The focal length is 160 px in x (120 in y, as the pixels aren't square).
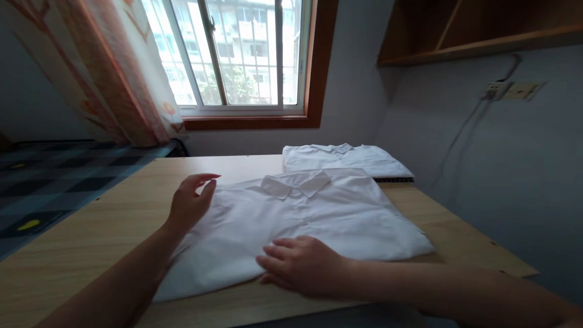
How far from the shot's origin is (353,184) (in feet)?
1.55

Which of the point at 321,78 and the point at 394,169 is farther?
the point at 321,78

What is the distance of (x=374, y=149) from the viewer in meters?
0.73

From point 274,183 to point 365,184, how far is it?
260 millimetres

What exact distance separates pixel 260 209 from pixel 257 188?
3.60 inches

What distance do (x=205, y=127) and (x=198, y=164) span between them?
624 mm

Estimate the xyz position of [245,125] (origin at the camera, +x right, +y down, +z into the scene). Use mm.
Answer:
(-317, -353, 1135)

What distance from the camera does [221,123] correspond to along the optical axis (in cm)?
108.1

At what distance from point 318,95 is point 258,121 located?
18.51 inches

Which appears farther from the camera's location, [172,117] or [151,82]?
[172,117]

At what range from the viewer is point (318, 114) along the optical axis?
1167 mm

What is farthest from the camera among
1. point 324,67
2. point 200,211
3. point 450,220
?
point 324,67

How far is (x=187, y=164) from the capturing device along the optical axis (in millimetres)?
605

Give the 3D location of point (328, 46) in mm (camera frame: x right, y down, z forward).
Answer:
(208, -876, 886)

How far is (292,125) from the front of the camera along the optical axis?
1.20m

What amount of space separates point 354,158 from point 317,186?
10.32 inches

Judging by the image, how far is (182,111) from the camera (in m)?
1.02

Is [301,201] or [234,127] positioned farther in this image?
[234,127]

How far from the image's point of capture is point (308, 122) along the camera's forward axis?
3.949 feet

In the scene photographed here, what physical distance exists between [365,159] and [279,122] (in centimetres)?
75.1

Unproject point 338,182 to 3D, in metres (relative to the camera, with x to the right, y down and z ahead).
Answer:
(0.139, 0.074, 0.479)

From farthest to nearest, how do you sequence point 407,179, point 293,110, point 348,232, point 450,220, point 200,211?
point 293,110
point 407,179
point 450,220
point 348,232
point 200,211

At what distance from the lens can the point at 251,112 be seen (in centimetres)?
110.7
